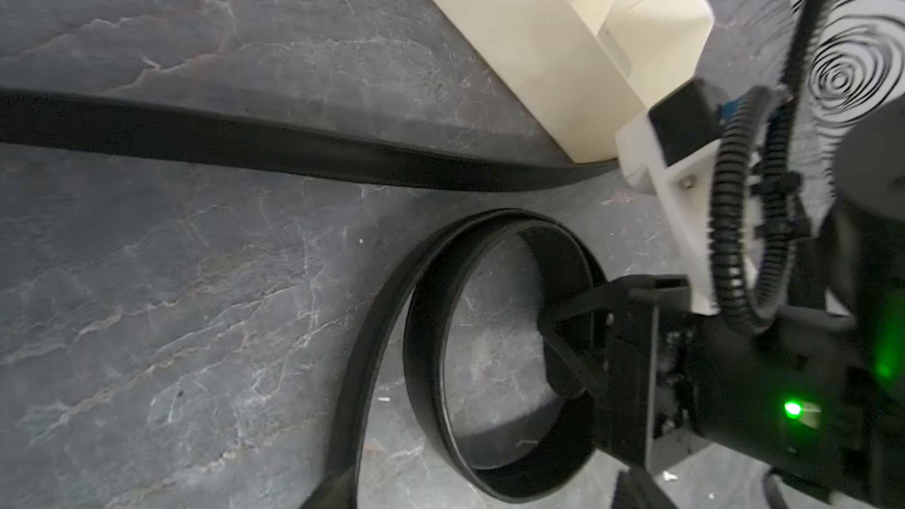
Input: left or right of the gripper, the storage roll at 426,361?
Output: Going by the photo, left.
Input: How far must I push the gripper forward so the fingertips line up with the storage roll at 426,361 in mm?
Output: Close to 92 mm.
